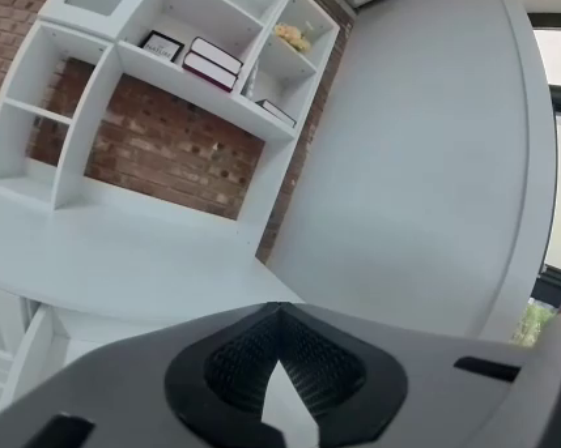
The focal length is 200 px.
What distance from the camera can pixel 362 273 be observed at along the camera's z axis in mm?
818

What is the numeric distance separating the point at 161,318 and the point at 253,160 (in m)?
0.87

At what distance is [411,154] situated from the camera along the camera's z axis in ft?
2.40

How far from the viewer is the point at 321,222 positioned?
1.02 metres

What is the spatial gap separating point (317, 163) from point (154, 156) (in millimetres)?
852

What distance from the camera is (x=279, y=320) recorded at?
0.343ft

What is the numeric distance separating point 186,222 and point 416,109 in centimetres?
117.7

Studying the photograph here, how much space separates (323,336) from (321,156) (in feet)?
3.73

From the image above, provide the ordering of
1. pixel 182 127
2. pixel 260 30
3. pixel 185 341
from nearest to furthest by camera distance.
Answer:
pixel 185 341 → pixel 260 30 → pixel 182 127

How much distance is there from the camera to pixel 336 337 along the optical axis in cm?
7.4

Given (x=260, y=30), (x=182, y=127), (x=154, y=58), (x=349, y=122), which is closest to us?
(x=154, y=58)

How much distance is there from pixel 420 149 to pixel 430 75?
42.3 cm

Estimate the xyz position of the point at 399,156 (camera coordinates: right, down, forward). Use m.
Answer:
(0.532, -0.294, 0.771)

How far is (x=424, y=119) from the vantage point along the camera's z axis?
0.69 metres

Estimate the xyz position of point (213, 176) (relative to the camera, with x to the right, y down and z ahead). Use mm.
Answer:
(-325, -226, 912)

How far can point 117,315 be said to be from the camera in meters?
0.25

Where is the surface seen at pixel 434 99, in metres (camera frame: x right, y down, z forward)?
(0.703, -0.545, 0.656)

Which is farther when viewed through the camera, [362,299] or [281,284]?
[362,299]

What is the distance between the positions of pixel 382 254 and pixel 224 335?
32.75 inches

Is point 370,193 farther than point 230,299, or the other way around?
point 370,193

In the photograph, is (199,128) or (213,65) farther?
(199,128)

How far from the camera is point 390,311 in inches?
27.78

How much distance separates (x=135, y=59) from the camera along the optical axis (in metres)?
0.41
